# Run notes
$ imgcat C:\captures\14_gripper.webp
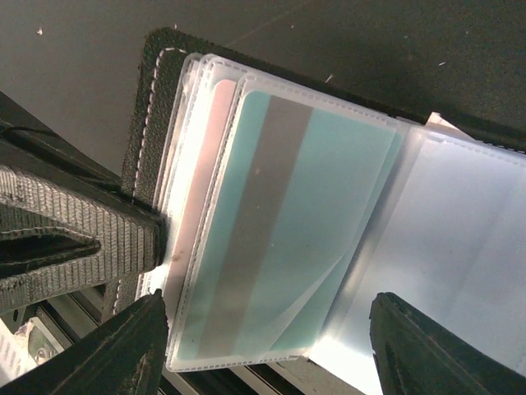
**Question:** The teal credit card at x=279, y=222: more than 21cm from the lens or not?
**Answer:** no

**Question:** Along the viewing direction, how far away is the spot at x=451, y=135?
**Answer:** around 10.9cm

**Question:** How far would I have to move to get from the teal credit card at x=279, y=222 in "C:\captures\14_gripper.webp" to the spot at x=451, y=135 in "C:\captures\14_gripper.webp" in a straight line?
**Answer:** around 6.7cm

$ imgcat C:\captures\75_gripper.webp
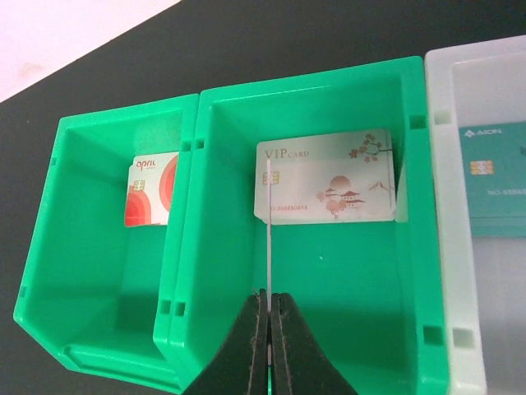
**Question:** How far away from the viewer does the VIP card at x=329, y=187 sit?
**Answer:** around 20.3cm

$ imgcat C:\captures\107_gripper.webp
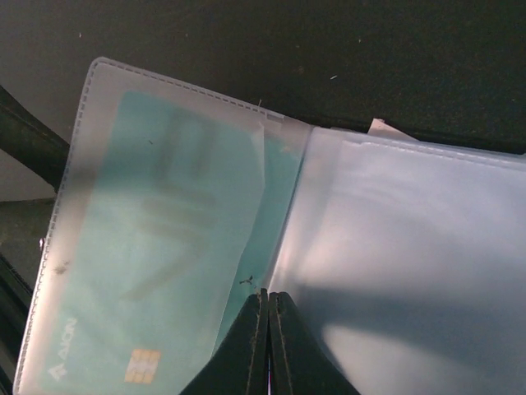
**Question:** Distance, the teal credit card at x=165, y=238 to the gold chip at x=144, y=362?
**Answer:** around 3.6cm

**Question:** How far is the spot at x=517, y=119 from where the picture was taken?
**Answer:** around 7.5cm

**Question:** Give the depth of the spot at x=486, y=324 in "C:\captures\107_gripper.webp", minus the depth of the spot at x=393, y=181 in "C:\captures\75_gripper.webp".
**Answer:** -11.9cm

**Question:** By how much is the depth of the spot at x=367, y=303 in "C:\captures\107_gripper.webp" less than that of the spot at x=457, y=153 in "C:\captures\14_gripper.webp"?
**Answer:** 2.5cm

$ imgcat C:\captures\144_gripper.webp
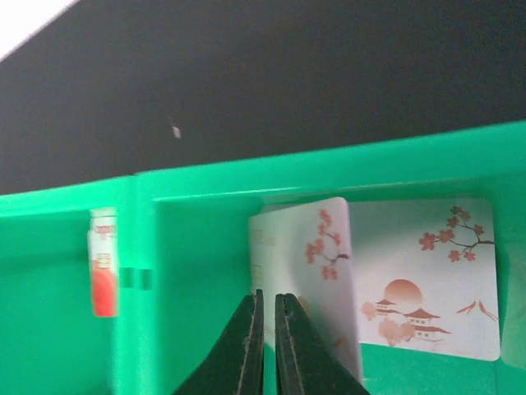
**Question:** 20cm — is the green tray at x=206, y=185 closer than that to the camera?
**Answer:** yes

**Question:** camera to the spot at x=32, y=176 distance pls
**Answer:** around 27.1cm

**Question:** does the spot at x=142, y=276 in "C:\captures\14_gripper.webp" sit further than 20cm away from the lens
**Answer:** no

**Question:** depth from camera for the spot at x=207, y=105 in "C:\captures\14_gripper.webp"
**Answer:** around 7.7cm

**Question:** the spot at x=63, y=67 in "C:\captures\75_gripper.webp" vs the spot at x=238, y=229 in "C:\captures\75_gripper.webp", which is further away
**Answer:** the spot at x=63, y=67 in "C:\captures\75_gripper.webp"

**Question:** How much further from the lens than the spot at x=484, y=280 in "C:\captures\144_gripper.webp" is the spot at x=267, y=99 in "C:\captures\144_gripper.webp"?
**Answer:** around 6.8cm

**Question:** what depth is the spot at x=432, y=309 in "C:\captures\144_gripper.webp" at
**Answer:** around 11.2cm

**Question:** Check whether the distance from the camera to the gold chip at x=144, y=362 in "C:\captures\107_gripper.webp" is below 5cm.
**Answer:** no

